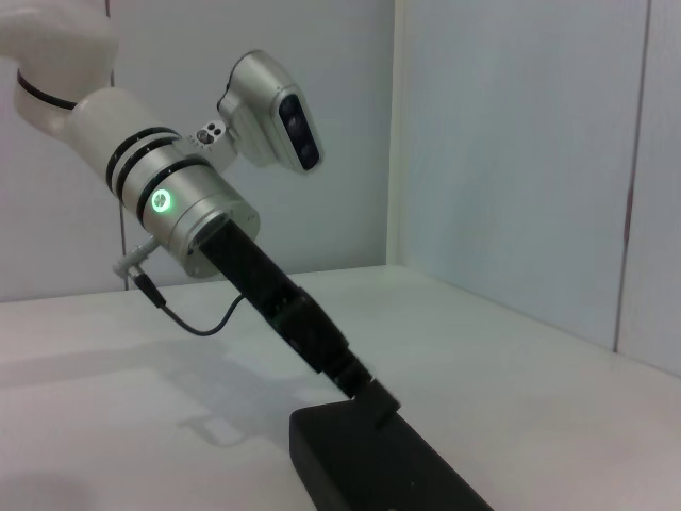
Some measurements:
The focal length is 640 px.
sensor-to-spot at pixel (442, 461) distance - 36.3cm.
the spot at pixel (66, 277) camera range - 75.5cm.
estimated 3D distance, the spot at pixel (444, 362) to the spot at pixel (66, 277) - 45.1cm.
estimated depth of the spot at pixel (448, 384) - 55.0cm.
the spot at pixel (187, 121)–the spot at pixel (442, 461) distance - 54.5cm.
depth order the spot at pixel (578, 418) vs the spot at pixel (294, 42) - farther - The spot at pixel (294, 42).
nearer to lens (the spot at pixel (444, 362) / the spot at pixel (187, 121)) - The spot at pixel (444, 362).
